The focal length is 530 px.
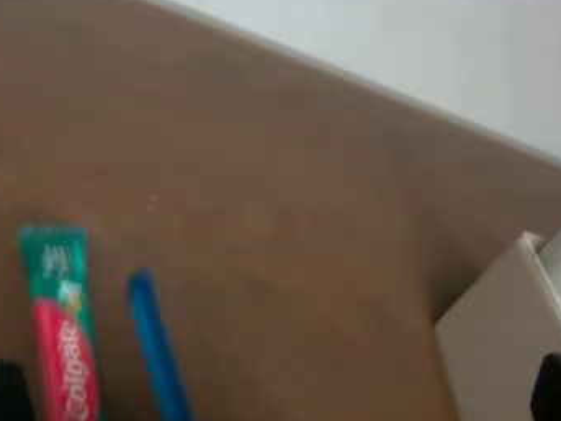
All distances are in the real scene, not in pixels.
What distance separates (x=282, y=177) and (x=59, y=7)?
25.8 cm

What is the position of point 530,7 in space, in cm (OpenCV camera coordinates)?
(25.8, -20.9, 54.3)

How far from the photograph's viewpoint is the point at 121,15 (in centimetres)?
49.9

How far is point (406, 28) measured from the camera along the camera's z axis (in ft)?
1.844

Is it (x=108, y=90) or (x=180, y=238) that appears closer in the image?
(x=180, y=238)

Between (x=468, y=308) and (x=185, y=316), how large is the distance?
0.562 feet

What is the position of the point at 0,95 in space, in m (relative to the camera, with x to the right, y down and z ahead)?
(-0.187, -0.077, 0.350)

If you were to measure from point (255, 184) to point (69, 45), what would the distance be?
19.6 centimetres

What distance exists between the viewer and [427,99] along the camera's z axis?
615mm

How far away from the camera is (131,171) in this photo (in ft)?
1.143

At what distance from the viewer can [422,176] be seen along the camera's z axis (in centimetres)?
50.4

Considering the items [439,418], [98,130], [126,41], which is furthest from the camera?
[126,41]

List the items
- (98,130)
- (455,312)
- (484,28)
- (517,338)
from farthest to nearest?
(484,28)
(98,130)
(455,312)
(517,338)

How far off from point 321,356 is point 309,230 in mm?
103

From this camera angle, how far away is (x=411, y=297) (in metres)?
0.370

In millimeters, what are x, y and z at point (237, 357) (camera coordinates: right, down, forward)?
(-22, 77, 278)

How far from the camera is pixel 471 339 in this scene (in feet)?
1.041

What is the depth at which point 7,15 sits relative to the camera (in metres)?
0.421

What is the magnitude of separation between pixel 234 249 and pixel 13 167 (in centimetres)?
14.0

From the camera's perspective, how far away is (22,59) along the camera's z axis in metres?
0.388

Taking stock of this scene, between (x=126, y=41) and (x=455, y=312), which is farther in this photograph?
(x=126, y=41)

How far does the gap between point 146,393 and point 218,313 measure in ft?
0.207

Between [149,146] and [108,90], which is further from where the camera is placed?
[108,90]
